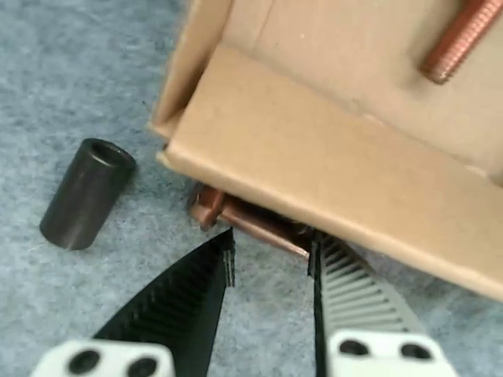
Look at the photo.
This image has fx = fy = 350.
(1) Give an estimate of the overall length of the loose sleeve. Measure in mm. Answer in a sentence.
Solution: I'd guess 37 millimetres.
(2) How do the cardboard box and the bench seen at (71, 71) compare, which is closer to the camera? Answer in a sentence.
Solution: The cardboard box is the nearer one.
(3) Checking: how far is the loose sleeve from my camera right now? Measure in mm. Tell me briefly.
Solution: Close to 109 millimetres.
